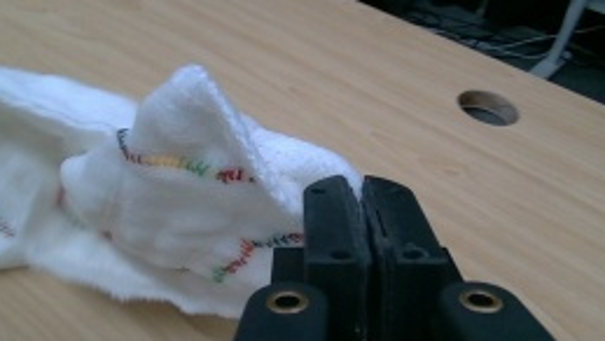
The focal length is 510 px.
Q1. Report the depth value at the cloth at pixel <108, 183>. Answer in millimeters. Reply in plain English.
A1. It's roughly 182 millimetres from the lens.

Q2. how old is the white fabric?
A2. can't tell from the photo

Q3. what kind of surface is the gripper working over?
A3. It's a light wood-grain tabletop.

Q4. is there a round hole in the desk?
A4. yes, towards the upper right

